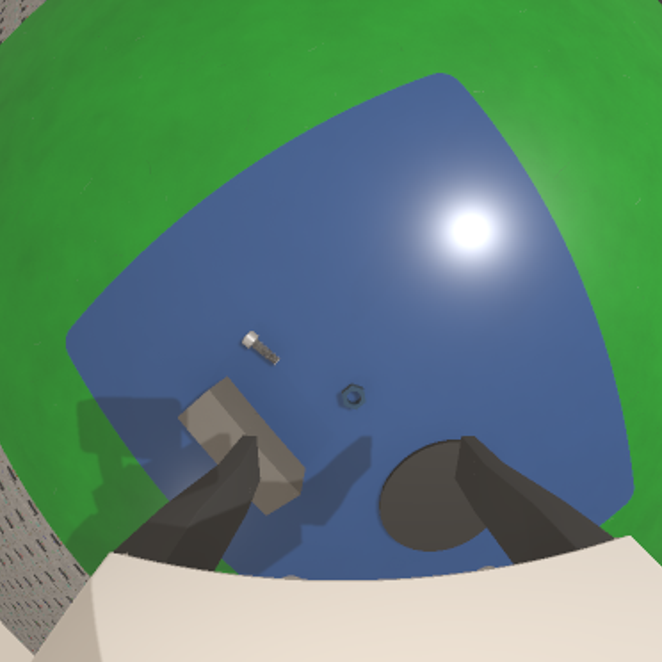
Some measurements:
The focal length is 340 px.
Operator: What distance is the spot at column 597, row 232 from the camera at?
A: 18.5cm
B: 2.4cm
C: 4.7cm
D: 9.3cm
Robot: A
Operator: What depth would a depth sensor at the camera report for the nut at column 356, row 403?
A: 19.6cm
B: 65.7cm
C: 35.8cm
D: 120.2cm
Robot: A
Operator: Which is further off, the block at column 235, row 420 or the coaster at column 427, row 500?
A: the block
B: the coaster
Robot: B
Operator: Where along the depth axis is the bolt at column 258, row 346, counting from the camera?
A: 19.2cm
B: 38.2cm
Robot: A
